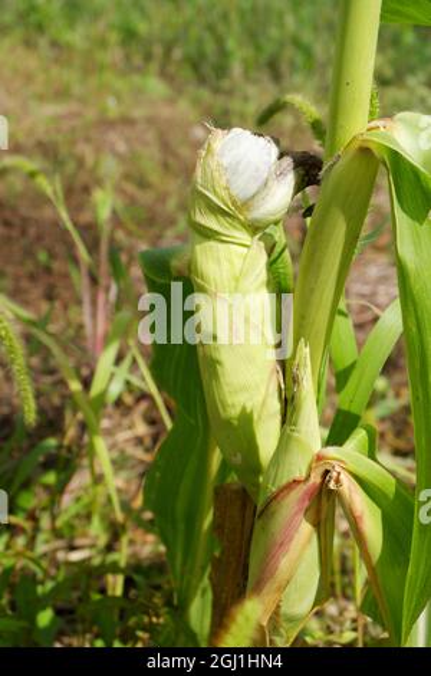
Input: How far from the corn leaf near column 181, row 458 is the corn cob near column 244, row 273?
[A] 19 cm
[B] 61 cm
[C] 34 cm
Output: A
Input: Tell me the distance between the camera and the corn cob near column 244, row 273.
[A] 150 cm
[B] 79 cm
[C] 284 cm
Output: B
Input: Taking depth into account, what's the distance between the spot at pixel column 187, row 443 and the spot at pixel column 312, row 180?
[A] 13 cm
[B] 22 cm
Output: B
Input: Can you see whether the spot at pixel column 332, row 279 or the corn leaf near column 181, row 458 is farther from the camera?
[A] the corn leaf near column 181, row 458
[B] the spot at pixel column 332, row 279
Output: A
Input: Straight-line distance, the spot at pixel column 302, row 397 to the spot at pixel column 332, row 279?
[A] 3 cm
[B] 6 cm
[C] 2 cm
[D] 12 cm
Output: B
